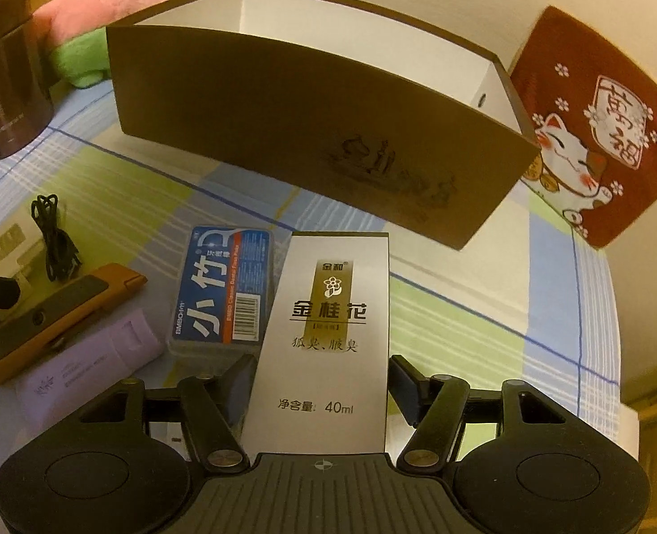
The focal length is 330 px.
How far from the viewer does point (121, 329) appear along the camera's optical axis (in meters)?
0.148

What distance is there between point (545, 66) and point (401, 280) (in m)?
0.301

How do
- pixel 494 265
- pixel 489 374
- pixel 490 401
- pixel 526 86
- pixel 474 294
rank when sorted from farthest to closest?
pixel 526 86 > pixel 494 265 > pixel 474 294 > pixel 489 374 > pixel 490 401

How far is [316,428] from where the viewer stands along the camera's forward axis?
0.107 metres

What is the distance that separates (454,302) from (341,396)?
15.4 centimetres

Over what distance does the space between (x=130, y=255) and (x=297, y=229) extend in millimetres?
123

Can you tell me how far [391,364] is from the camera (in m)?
0.124

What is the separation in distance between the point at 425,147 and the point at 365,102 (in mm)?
49

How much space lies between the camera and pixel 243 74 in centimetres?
19.3

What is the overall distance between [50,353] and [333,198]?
0.774ft

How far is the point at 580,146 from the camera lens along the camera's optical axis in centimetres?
28.4

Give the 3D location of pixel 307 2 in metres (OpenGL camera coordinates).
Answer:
(-0.024, 0.333, -0.323)

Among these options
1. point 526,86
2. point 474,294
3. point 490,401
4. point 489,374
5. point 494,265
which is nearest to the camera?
point 490,401

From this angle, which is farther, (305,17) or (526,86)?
(305,17)

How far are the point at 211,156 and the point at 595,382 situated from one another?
1.337ft

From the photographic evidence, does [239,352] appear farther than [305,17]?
No

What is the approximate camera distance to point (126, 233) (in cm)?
21.2

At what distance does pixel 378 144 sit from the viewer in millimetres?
213

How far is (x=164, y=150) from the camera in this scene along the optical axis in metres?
0.264

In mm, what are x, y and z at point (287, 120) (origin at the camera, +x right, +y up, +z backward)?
(-28, 102, -217)

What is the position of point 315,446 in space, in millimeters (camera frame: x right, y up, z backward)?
(-4, -60, -102)

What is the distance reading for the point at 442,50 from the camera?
0.330 metres

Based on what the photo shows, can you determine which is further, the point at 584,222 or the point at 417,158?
the point at 584,222
